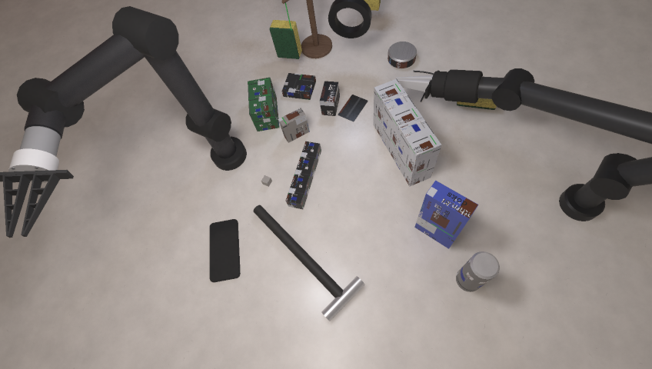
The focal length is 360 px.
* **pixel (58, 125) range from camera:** 649 mm
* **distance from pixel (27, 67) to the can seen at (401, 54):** 1301 mm
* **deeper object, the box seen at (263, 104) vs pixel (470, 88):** the box seen at (263, 104)
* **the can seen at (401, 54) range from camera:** 1071 mm
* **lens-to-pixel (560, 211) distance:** 842 mm
